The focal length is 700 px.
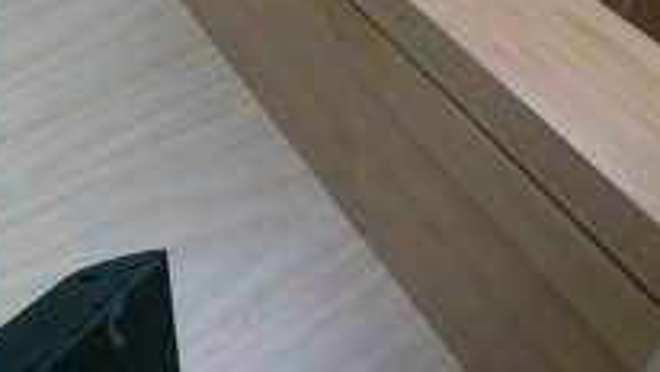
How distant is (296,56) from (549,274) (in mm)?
91

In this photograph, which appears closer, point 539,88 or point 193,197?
point 539,88

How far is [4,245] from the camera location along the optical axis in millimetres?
200

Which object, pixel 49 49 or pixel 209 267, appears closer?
pixel 209 267

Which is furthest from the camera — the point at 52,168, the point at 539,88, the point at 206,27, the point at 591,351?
the point at 206,27

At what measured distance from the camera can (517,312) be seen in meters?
0.123

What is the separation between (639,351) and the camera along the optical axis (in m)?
0.088

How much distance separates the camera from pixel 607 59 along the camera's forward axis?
3.41 inches

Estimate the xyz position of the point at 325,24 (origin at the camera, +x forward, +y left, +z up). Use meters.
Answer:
(0.143, 0.000, 0.032)

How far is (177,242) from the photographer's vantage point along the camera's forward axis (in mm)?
194

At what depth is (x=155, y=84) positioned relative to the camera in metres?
0.238

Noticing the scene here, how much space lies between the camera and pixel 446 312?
0.155 m

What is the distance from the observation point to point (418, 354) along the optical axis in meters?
0.164

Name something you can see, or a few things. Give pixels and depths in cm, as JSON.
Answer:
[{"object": "windowed lid", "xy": [584, 165], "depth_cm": 8.7}]

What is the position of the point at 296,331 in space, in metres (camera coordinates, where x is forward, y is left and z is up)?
(0.172, 0.008, -0.036)

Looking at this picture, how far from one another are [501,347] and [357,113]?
59 mm

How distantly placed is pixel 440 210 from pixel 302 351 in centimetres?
5.6

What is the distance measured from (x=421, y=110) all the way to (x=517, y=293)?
0.121ft
